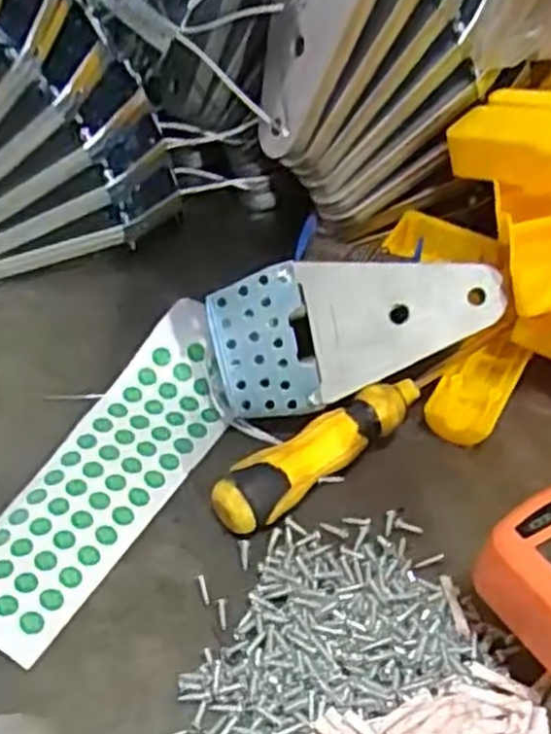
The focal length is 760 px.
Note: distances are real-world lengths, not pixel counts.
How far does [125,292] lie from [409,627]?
0.27 meters

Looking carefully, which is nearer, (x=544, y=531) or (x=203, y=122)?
(x=544, y=531)

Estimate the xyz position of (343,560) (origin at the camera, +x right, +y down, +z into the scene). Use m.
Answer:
(0.030, 0.086, 0.324)

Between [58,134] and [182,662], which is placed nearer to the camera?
[182,662]

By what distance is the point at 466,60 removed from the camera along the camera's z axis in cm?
44.3

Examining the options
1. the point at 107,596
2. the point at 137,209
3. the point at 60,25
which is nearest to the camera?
the point at 107,596

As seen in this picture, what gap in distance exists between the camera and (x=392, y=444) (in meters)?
0.39

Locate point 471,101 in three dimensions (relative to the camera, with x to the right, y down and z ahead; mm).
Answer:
(106, -138, 462)

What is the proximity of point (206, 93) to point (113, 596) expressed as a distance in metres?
0.29

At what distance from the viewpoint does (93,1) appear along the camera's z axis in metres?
0.39

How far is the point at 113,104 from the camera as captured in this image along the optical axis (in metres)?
0.44

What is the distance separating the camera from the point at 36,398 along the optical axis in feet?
1.28

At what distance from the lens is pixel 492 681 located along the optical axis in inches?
11.04

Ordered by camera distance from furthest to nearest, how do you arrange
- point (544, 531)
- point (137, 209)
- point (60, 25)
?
1. point (137, 209)
2. point (60, 25)
3. point (544, 531)

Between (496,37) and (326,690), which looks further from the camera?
(496,37)

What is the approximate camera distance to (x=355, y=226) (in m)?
0.48

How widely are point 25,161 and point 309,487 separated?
0.766 ft

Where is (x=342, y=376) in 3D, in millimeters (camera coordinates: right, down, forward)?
(32, 8, 374)

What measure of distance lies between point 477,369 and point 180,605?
0.683ft

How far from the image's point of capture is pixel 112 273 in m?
0.48

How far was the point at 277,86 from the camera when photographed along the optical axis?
0.43 m

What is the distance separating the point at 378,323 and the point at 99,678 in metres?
0.21

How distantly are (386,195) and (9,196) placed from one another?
8.38 inches
